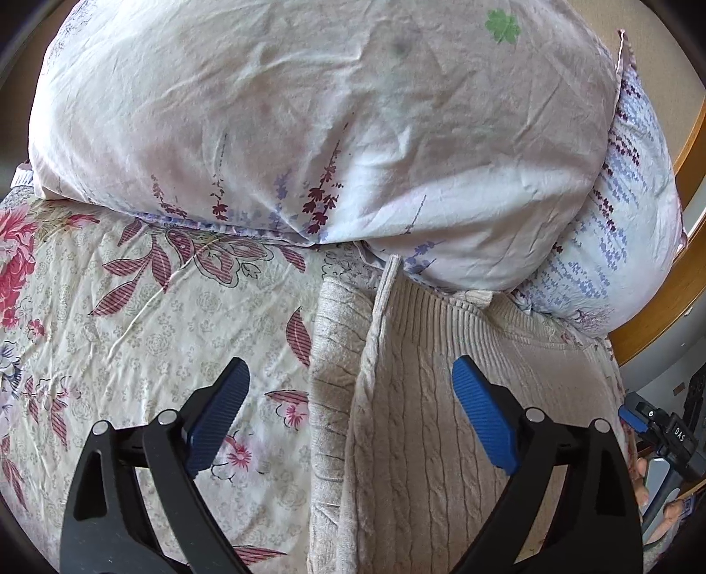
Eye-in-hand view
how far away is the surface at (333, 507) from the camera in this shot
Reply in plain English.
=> The depth is 90 mm.
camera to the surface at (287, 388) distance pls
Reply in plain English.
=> Roughly 133 mm from the viewpoint.
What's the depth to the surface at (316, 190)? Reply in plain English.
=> I'd estimate 143 mm.
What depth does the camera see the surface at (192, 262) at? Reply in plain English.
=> Its depth is about 148 mm.
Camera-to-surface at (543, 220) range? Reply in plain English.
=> It's about 164 mm away.
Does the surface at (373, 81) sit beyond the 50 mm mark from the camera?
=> Yes
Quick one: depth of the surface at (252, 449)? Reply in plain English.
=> I'd estimate 106 mm.
